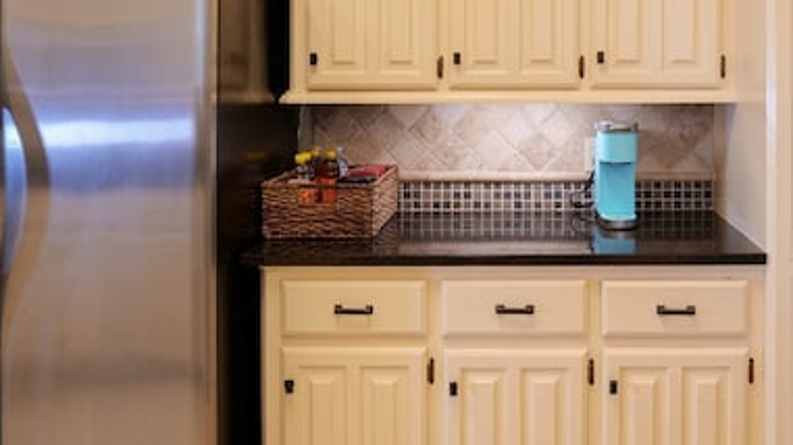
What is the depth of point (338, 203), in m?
2.34
